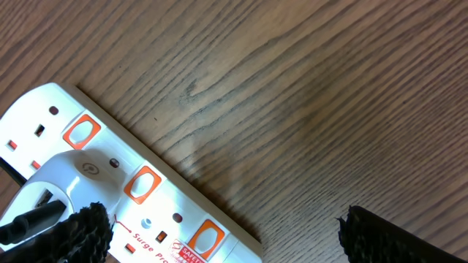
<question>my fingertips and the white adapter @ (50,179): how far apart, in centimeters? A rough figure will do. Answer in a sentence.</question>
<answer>It's 10 centimeters.</answer>
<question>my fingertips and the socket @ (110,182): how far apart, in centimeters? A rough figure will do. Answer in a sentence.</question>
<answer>It's 8 centimeters.</answer>
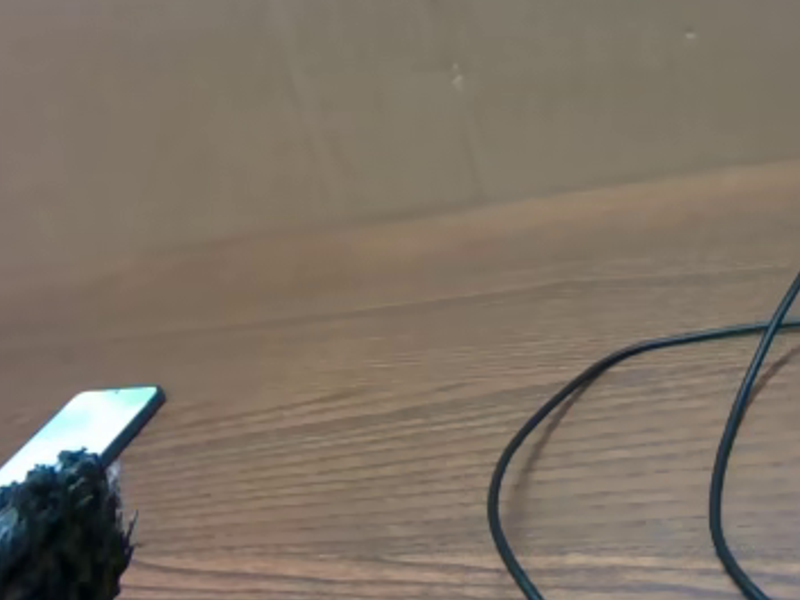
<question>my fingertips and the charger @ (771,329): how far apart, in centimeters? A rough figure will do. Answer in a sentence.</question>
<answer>It's 32 centimeters.</answer>
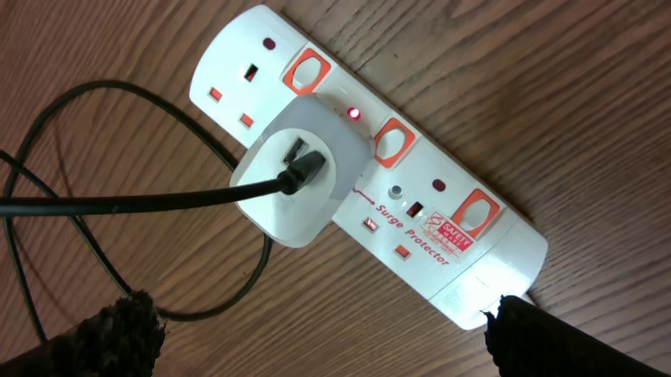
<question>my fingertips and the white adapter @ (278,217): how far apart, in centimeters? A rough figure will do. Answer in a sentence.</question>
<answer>It's 7 centimeters.</answer>
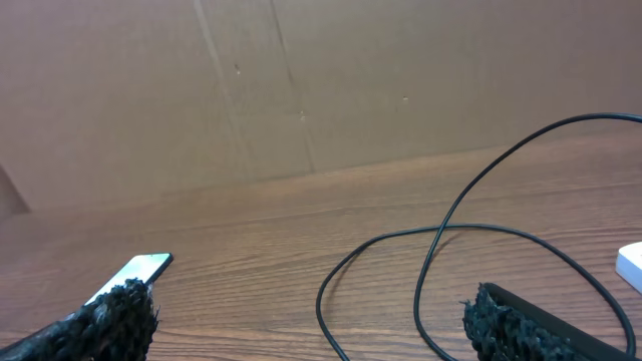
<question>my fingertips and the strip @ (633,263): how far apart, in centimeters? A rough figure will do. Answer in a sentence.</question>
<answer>It's 32 centimeters.</answer>
